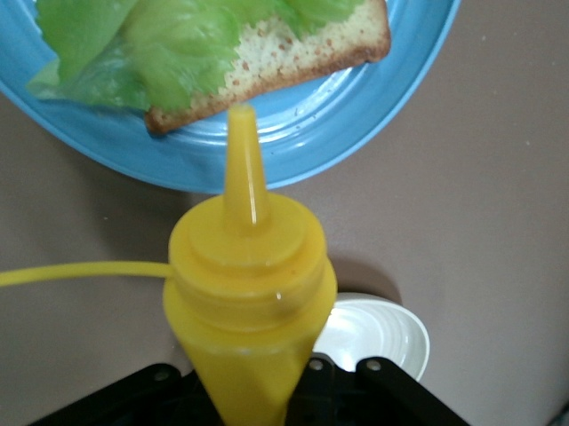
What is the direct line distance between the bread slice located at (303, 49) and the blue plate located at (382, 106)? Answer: ~50 mm
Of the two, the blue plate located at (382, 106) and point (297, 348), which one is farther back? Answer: the blue plate located at (382, 106)
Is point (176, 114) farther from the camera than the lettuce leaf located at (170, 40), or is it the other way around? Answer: point (176, 114)
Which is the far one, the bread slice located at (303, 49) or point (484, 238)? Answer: point (484, 238)
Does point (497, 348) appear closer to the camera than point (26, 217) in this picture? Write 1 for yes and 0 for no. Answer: 0
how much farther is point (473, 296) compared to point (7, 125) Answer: ~167 mm
